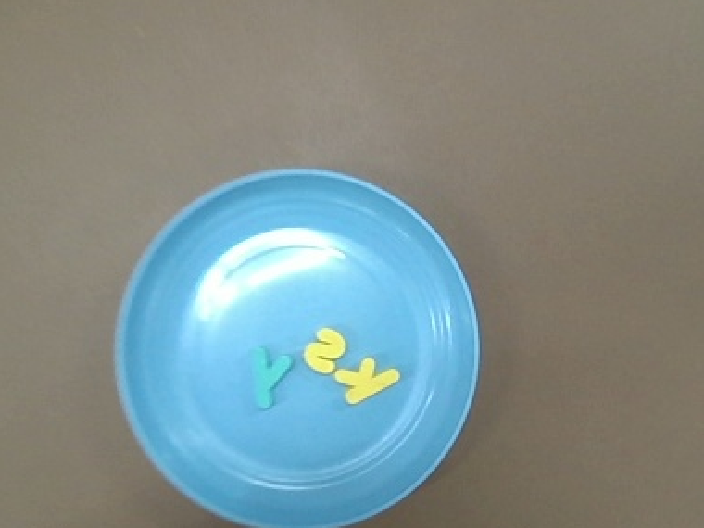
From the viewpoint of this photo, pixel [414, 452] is 40.2 cm away.
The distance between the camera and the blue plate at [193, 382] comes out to 39.8 cm.
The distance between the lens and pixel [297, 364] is 40.7 cm.
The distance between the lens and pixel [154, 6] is 42.0 cm.
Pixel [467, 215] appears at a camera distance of 43.1 cm.
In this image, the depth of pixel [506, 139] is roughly 43.6 cm.
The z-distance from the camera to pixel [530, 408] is 42.6 cm.
